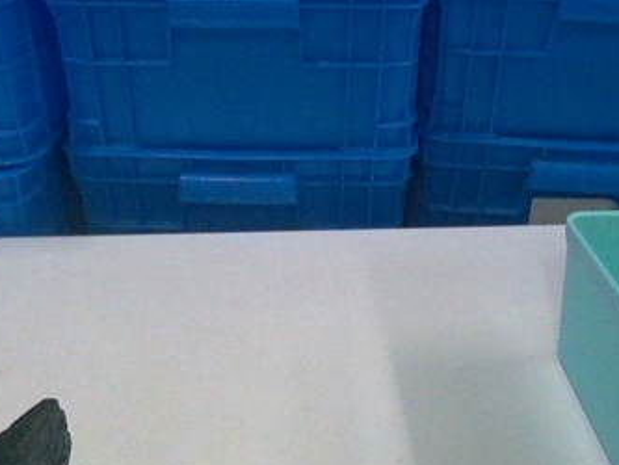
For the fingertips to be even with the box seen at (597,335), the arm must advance 25.6 cm.
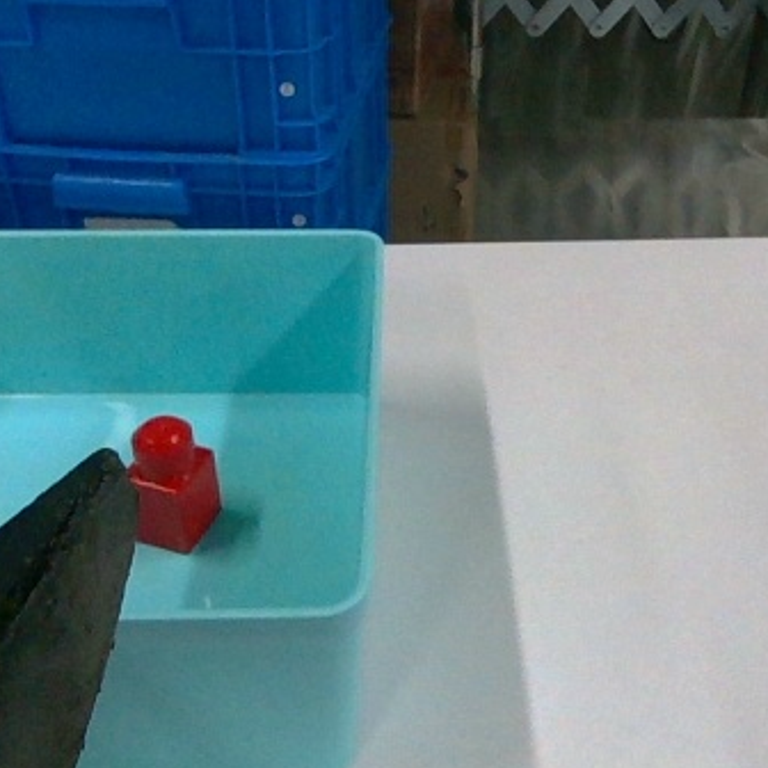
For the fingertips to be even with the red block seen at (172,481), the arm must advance 21.3 cm.
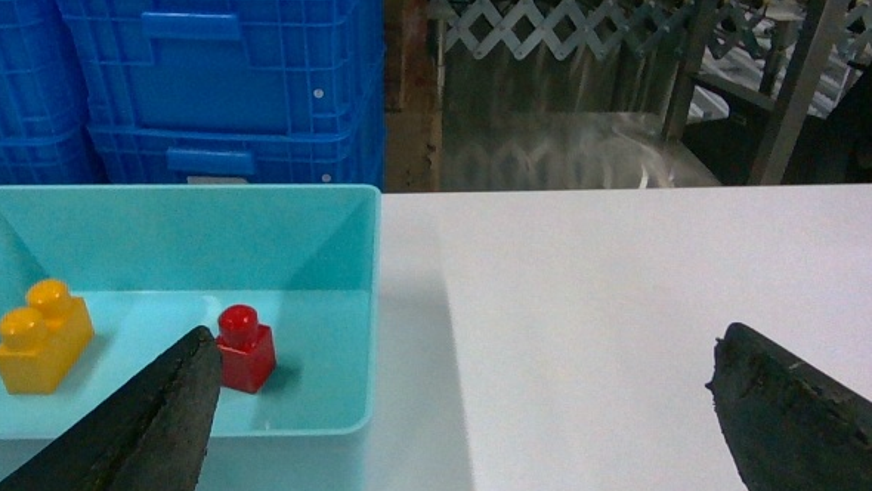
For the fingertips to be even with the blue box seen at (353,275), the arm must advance 32.2 cm.
